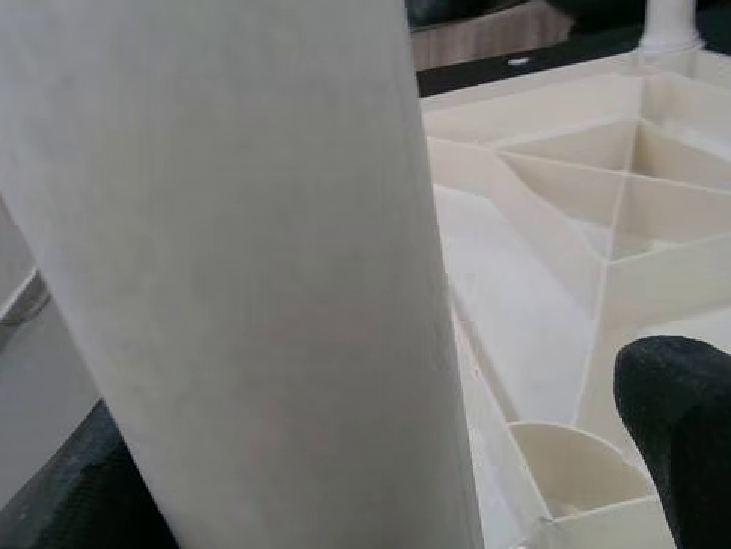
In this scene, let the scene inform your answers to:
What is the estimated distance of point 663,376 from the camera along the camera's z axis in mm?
85

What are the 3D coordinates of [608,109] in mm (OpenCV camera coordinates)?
(197, -132, 497)

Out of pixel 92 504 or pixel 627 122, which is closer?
pixel 92 504

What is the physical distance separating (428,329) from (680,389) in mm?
41

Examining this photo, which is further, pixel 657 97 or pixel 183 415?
pixel 657 97

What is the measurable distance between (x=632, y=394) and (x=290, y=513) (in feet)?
0.195

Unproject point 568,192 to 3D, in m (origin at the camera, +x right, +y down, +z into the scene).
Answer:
(0.127, -0.050, 0.380)

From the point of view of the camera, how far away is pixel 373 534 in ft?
0.205

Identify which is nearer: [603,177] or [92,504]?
[92,504]

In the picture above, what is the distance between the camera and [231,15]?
50 mm

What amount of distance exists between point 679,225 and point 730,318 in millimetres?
73

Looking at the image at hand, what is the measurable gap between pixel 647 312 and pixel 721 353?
8.40 inches

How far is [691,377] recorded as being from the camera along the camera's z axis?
0.079 metres

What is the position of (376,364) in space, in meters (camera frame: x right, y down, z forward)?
(0.001, 0.009, 0.058)

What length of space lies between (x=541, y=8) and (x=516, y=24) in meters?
0.090

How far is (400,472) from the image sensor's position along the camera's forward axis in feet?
0.202

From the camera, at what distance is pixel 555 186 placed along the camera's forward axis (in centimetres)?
38.8

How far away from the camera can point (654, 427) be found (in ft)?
0.280

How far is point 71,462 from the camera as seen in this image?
0.219ft

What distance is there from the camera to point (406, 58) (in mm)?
62
